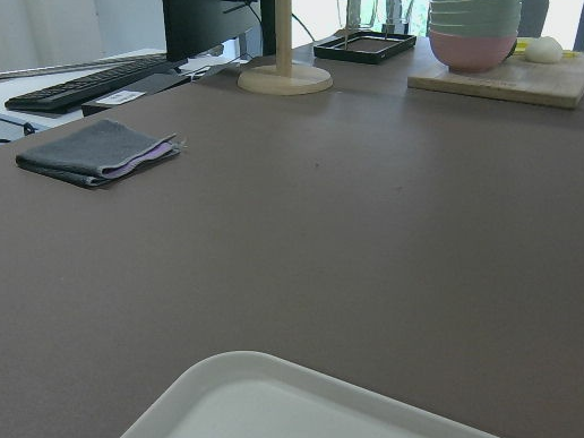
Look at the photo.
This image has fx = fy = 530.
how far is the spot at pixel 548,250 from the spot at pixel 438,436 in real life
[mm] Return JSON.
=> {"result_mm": 210}
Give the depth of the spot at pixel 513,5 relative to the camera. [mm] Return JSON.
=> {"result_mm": 760}
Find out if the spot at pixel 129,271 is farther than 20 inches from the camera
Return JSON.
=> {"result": false}
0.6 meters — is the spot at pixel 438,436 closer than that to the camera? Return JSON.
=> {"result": true}
